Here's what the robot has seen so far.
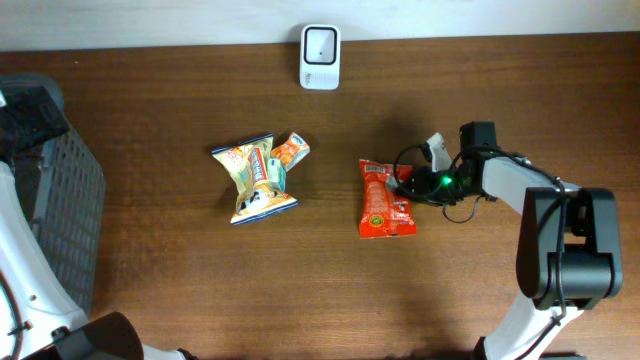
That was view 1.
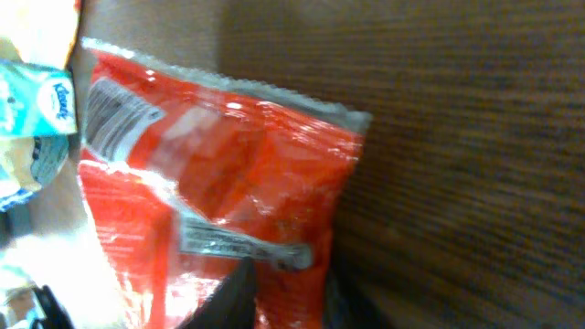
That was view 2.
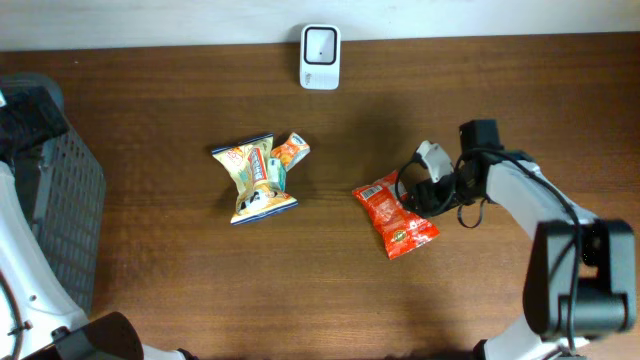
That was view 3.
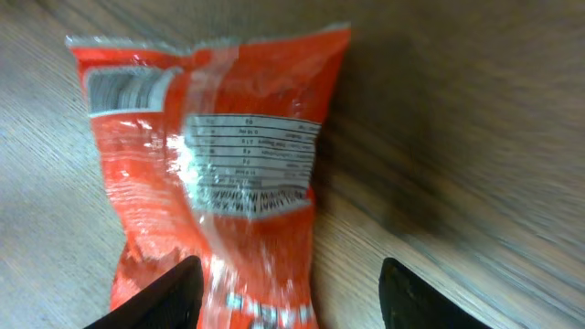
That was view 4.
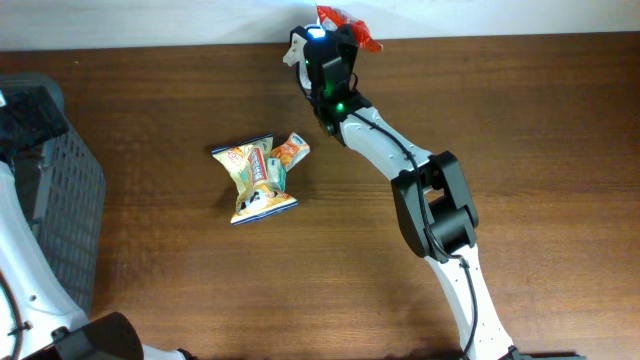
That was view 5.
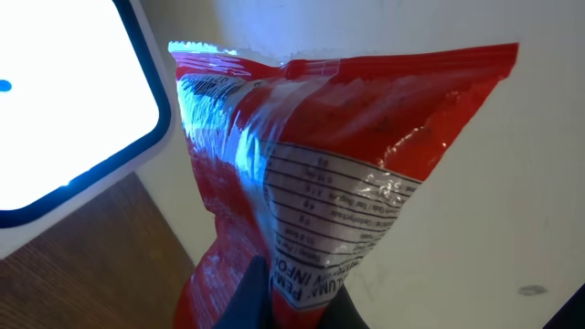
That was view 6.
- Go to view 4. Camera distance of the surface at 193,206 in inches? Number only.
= 3.6
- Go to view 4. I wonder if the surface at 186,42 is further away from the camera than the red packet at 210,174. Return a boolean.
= True
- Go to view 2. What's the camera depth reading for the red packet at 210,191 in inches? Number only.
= 3.6
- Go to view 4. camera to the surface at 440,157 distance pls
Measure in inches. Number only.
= 4.1
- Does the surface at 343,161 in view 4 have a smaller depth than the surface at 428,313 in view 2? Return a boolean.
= False
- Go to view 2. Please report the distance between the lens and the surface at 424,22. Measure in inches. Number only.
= 2.7
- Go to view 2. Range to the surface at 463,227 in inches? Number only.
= 2.8
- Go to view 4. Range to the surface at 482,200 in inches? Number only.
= 4.0
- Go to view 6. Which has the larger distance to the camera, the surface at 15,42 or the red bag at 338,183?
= surface at 15,42
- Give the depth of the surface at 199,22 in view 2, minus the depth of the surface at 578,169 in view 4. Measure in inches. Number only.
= 1.3
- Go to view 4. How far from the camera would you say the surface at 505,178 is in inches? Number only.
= 3.9
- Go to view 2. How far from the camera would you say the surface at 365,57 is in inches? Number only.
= 3.1
